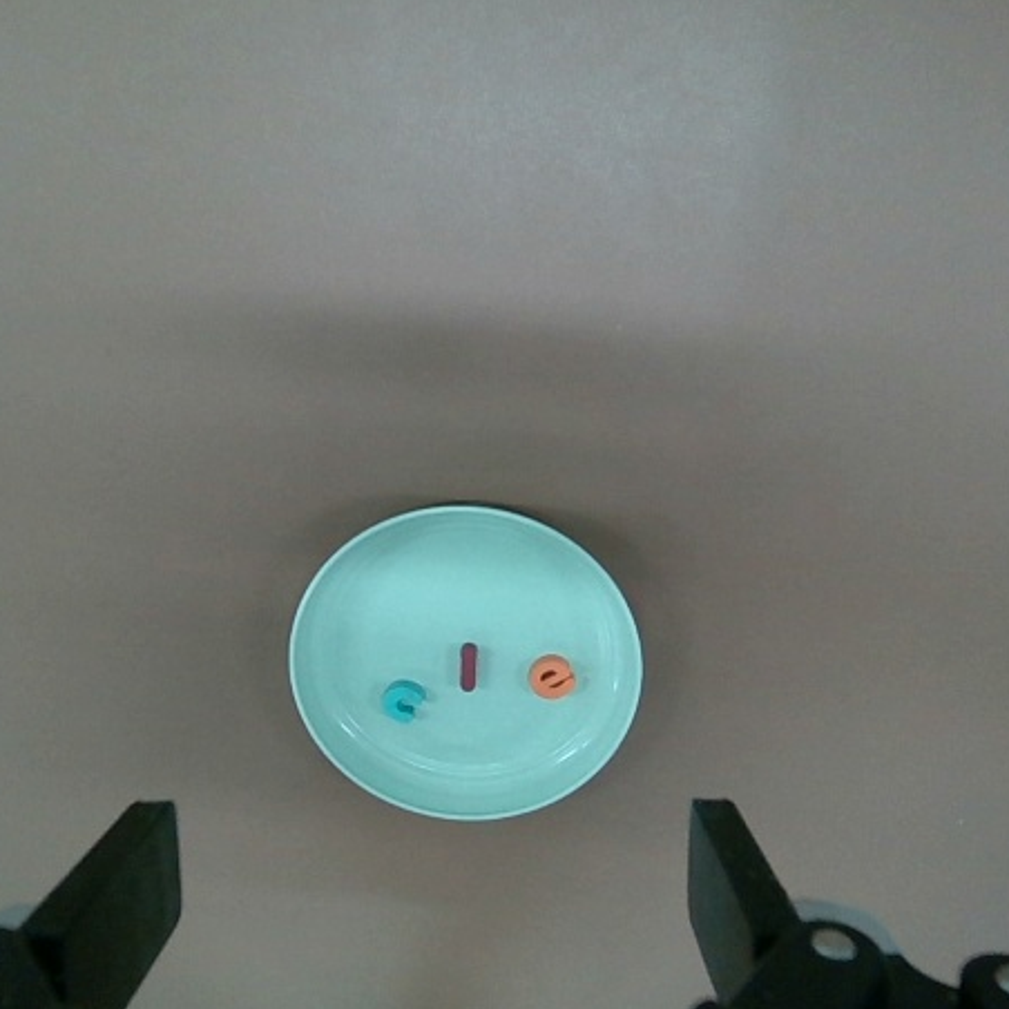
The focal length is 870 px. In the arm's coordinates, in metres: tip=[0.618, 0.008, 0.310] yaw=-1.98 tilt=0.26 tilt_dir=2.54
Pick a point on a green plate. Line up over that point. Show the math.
Green plate: pixel (440, 572)
Spot straight below the gripper: (499, 410)
Offset right in the image ≈ -0.035 m
Offset up in the image ≈ -0.090 m
Image right, in the arm's axes = (cos(yaw), sin(yaw)) = (cos(-1.98), sin(-1.98)) = (-0.398, -0.917)
Image up, in the arm's axes = (-sin(yaw), cos(yaw)) = (0.917, -0.398)
Move = offset right × image right + offset up × image up = -0.035 × (-0.398, -0.917) + (-0.090) × (0.917, -0.398) = (-0.069, 0.068) m
Goal = tip + move = (0.618, 0.008) + (-0.069, 0.068) = (0.549, 0.076) m
Length of the move = √((-0.069)² + 0.068²) = 0.097 m
Already lined up (within 0.02 m)? 0.097 ≥ 0.02, so no
